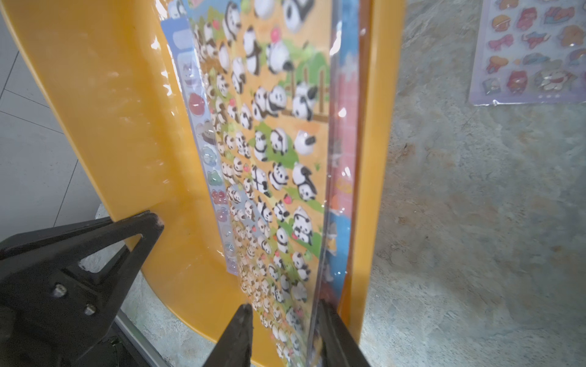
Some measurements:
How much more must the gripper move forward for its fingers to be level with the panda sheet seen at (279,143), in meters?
0.015 meters more.
